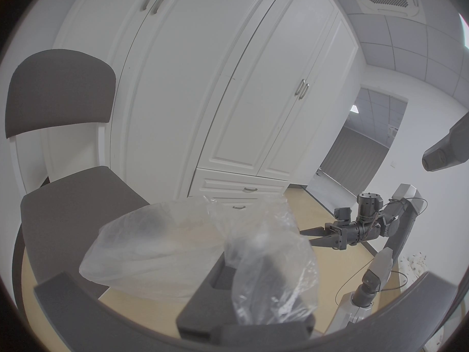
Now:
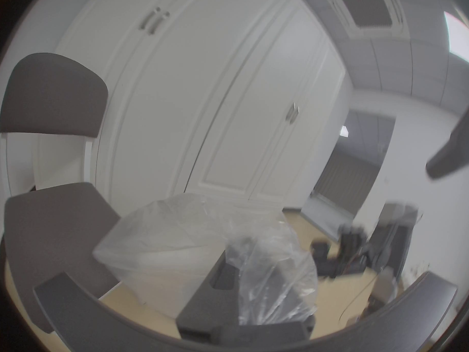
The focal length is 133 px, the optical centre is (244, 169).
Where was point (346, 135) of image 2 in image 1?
[356, 112]
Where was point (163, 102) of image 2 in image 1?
[171, 81]
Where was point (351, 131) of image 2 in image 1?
[361, 110]
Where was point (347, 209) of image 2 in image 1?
[351, 190]
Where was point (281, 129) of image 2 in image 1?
[290, 105]
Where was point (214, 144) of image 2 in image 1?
[224, 121]
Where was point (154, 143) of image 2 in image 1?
[165, 122]
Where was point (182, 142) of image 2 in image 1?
[193, 120]
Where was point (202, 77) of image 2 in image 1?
[210, 54]
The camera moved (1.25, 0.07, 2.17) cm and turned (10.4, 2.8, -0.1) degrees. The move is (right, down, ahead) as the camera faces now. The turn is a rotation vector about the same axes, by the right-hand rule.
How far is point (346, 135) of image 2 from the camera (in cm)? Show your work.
In image 1: (356, 112)
Lens distortion: too large to triangulate
Depth ≈ 406.4 cm
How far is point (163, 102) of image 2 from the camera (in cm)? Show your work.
In image 1: (171, 81)
Lens distortion: too large to triangulate
Depth ≈ 40.6 cm
